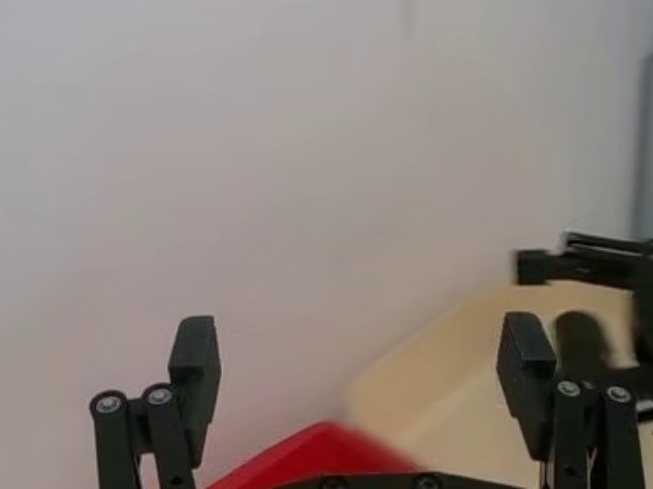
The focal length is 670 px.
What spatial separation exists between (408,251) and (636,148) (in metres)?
0.45

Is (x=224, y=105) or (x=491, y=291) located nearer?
(x=224, y=105)

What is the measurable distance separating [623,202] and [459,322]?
396mm

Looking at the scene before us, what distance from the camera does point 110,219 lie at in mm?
386

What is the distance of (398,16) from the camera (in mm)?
498

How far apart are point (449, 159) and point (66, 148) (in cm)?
33.5

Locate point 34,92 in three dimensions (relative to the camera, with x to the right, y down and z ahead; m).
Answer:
(-0.145, -0.076, 0.340)

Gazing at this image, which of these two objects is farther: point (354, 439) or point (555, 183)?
point (555, 183)

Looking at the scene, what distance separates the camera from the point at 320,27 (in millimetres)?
452

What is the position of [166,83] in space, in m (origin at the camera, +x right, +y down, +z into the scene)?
(-0.091, -0.091, 0.387)

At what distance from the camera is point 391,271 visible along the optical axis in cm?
57.3

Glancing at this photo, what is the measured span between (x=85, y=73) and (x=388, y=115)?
0.24 metres

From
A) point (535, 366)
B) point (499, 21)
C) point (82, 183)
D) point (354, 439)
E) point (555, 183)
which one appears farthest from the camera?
point (555, 183)

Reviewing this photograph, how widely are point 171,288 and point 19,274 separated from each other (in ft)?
0.31

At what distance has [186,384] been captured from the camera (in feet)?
0.52

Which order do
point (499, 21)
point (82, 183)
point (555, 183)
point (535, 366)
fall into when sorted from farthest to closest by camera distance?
1. point (555, 183)
2. point (499, 21)
3. point (82, 183)
4. point (535, 366)

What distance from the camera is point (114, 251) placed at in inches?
15.43

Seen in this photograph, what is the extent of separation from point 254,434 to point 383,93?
0.907 feet

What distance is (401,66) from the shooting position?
515 millimetres

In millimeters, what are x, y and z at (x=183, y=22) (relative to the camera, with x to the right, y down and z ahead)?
(-80, -125, 385)

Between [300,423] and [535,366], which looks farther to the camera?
[300,423]

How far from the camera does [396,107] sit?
1.713 feet

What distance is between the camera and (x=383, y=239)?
0.55 meters
